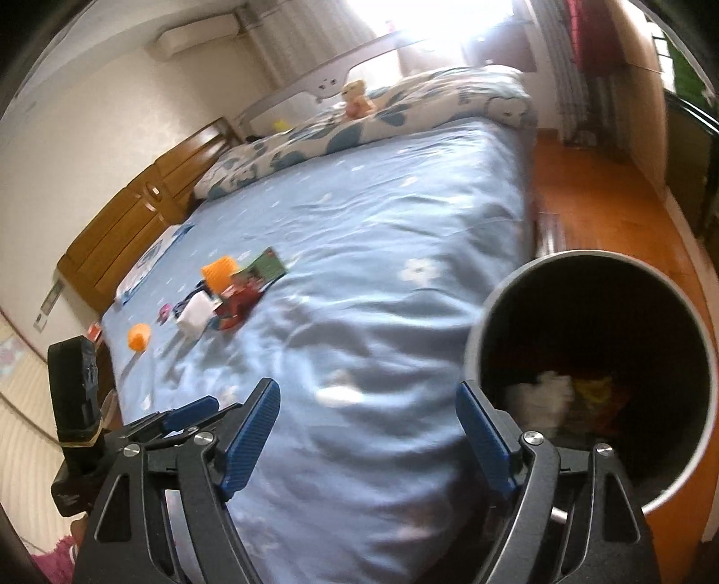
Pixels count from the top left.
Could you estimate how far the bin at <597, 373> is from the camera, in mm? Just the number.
191

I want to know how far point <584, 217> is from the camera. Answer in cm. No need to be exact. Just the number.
88

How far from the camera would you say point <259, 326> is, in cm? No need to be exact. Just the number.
33

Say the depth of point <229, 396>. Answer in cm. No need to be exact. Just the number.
26

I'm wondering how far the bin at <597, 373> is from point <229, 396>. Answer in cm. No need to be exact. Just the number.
38

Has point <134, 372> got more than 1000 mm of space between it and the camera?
no

